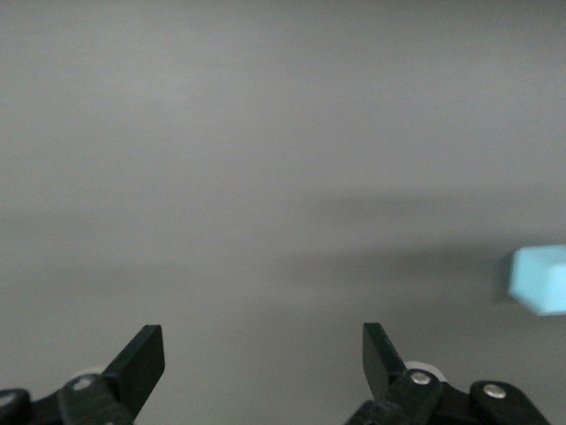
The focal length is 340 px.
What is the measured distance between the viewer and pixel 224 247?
442mm

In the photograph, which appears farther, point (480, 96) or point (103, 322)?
point (103, 322)

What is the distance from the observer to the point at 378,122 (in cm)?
40.4

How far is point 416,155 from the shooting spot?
0.41 meters

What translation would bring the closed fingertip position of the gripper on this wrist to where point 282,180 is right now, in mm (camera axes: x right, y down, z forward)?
(6, -106, 256)

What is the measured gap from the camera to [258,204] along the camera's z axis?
0.43 meters

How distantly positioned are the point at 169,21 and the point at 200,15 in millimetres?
35

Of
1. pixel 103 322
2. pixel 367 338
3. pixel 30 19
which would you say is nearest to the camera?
pixel 367 338

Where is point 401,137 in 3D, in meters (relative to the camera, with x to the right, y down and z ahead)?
(0.139, -0.094, 0.408)

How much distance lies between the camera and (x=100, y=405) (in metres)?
0.09

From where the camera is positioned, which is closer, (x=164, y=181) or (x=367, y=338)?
(x=367, y=338)

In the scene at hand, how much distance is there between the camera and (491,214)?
43.0cm

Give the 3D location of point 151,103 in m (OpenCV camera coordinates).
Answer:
(-0.157, -0.132, 0.399)

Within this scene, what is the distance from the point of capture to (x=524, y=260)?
0.43m

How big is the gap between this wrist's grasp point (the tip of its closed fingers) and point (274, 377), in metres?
0.36

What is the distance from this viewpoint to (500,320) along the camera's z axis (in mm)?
465

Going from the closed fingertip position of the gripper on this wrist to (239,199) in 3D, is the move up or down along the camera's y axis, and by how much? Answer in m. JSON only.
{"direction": "up", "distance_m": 0.083}

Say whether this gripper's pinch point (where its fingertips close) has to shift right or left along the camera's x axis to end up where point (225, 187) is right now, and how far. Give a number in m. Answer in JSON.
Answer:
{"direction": "left", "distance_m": 0.063}

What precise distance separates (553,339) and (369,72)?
0.44 metres

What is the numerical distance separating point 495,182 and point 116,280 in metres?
0.50

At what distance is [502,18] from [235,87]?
1.007 ft

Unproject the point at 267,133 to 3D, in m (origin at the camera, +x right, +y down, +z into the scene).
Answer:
(-0.022, -0.099, 0.407)

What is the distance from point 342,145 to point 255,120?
0.11 metres

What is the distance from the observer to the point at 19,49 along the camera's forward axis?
386 millimetres

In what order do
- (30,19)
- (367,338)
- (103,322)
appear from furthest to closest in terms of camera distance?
1. (103,322)
2. (30,19)
3. (367,338)

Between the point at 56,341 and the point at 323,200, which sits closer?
the point at 323,200

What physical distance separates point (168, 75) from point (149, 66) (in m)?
0.02
